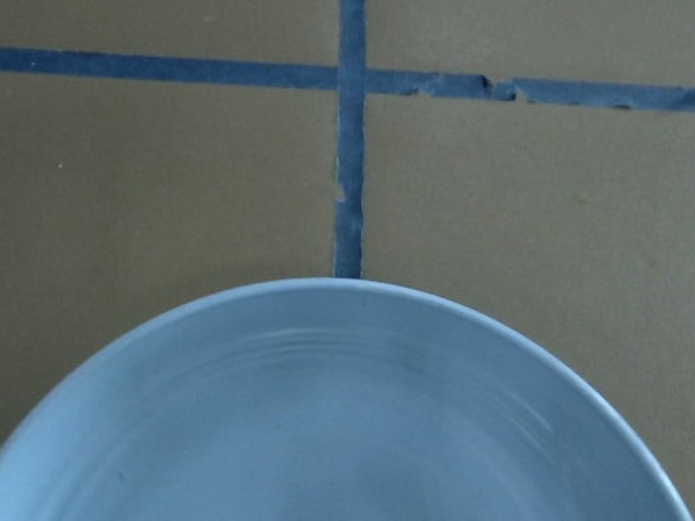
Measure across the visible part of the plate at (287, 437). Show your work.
True span ≈ 16.7 cm
Opposite edges: (11, 437), (637, 437)
Apparent span = 637 − 11 = 626 px
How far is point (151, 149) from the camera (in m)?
0.217
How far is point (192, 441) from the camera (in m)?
0.187
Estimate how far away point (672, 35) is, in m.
0.235
